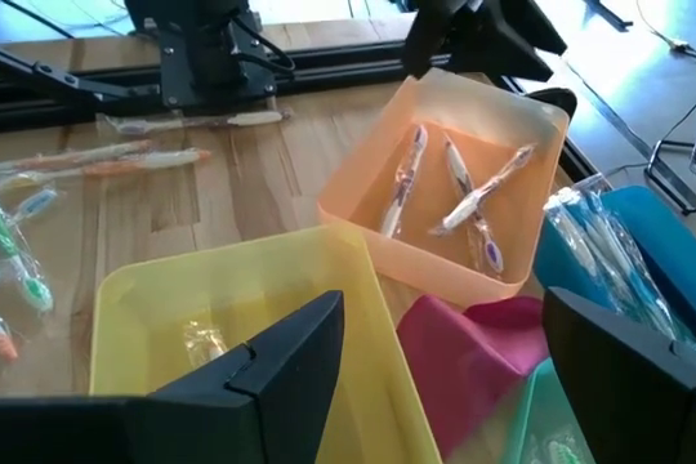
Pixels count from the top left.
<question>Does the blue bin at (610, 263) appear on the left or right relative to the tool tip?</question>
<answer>right</answer>
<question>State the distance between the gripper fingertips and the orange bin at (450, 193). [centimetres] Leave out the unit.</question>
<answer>35.1</answer>
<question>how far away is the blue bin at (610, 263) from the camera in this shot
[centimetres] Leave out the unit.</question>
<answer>35.3</answer>
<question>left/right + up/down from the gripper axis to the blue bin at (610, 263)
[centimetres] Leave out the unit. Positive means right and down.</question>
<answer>(15.8, 9.4)</answer>
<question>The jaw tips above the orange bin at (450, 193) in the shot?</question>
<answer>no</answer>
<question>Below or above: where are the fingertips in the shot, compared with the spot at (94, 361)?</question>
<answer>above</answer>
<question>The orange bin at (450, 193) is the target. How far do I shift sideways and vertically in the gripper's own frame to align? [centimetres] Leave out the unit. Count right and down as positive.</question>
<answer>(3.1, 6.6)</answer>
